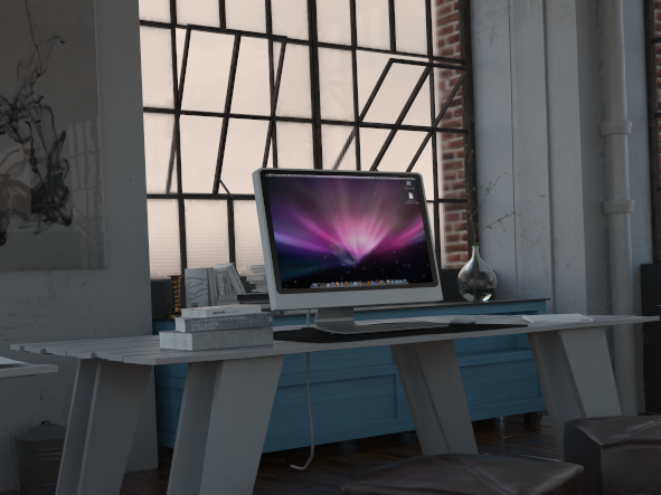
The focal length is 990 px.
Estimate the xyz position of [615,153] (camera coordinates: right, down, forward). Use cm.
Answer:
(164, -54, 592)

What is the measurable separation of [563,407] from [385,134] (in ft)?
9.29

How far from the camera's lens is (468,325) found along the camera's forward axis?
3431 millimetres

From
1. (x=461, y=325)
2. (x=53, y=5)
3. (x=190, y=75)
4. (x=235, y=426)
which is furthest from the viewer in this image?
(x=190, y=75)

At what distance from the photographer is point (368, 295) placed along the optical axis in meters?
3.41

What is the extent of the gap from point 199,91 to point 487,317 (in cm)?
211

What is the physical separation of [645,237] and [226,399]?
13.9ft

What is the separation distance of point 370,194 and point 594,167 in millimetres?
2823

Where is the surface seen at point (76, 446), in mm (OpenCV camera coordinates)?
(-879, 690, 3354)

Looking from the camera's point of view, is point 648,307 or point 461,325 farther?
point 648,307

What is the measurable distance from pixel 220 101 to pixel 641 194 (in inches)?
105

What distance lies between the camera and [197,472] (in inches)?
109

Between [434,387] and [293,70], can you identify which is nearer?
[434,387]

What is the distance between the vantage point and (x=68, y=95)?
4513mm

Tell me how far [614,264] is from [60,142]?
3267 mm

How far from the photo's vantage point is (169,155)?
5.20 metres

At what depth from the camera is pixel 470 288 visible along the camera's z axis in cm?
585

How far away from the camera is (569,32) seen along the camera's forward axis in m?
5.95

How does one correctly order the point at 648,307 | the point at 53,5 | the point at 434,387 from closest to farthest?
1. the point at 434,387
2. the point at 53,5
3. the point at 648,307

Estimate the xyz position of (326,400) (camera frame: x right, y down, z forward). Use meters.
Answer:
(-0.02, 0.75, 4.82)

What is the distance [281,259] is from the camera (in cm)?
324

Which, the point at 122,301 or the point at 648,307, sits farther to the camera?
the point at 648,307

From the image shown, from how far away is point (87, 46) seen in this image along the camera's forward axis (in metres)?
4.58
